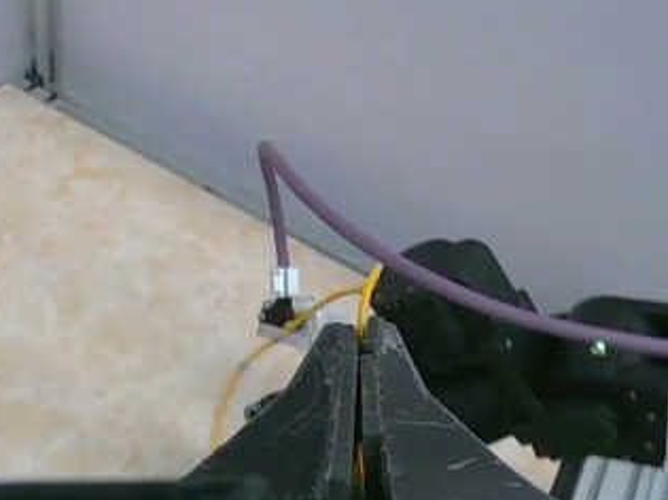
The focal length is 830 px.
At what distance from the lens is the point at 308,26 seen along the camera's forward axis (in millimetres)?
777

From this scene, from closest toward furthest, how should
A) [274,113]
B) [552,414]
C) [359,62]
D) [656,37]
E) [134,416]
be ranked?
[552,414]
[656,37]
[134,416]
[359,62]
[274,113]

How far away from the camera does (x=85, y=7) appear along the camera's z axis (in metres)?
0.901

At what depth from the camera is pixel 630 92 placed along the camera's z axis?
2.174ft

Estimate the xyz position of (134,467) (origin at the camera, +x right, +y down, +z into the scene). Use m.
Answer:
(-0.154, 0.168, 0.645)

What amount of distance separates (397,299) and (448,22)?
0.358m

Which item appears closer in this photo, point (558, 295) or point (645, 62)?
point (645, 62)

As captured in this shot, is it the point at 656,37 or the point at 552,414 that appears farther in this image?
the point at 656,37

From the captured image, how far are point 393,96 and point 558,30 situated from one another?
17.3 centimetres

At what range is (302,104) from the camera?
2.739ft

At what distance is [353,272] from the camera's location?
840mm

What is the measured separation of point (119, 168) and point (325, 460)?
32.58 inches

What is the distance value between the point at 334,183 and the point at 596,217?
274 millimetres

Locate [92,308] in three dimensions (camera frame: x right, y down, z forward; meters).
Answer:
(-0.214, 0.052, 0.742)

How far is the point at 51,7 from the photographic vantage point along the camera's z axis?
91.8 cm

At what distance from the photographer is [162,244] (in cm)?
81.1

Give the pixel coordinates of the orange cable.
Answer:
[232, 386]

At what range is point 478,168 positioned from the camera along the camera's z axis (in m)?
0.778
